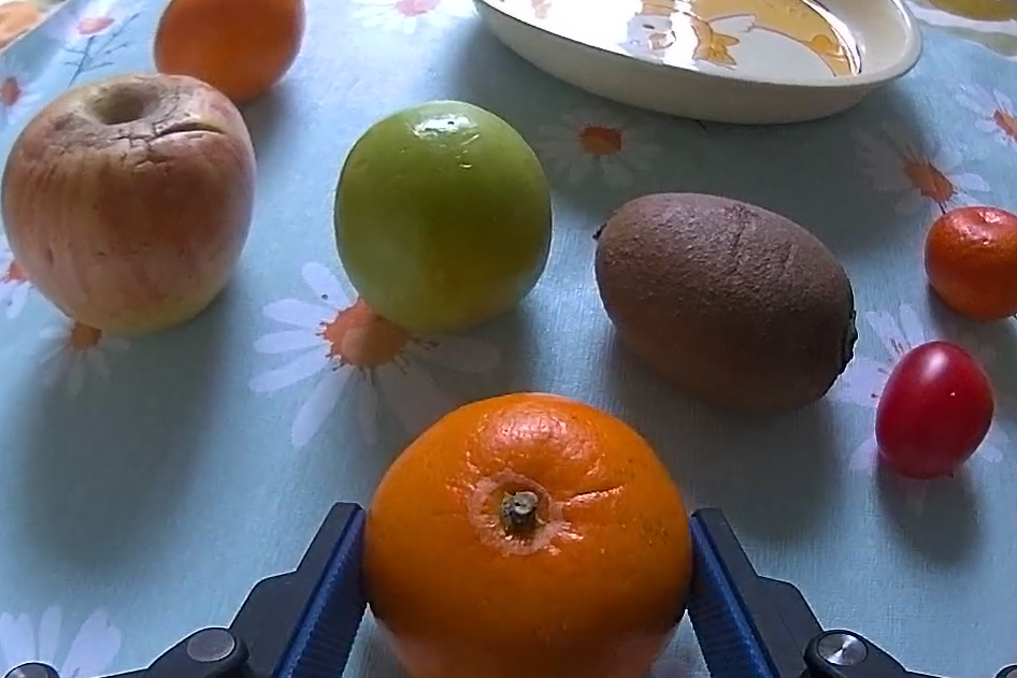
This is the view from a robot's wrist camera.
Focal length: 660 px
> If the robot picked up the wrinkled apple, which horizontal direction would it need to carry it to reach the large orange located at x=527, y=552?
Options: left | right
right
> if the fingers only open to 0.93 inches, is the round green fruit located at x=443, y=215 too wide for them?
Options: Yes | No
Yes
> What 3D move in camera directions (left/right, up/down, forward/back) takes the kiwi located at x=725, y=316 to the position of the large orange located at x=527, y=552?
Options: 1.6 inches to the right, 1.4 inches up, 1.7 inches back | 1.6 inches to the right, 1.4 inches down, 1.7 inches back | 1.6 inches to the left, 1.4 inches down, 1.7 inches back | 1.6 inches to the left, 1.4 inches up, 1.7 inches back
1.6 inches to the left, 1.4 inches down, 1.7 inches back
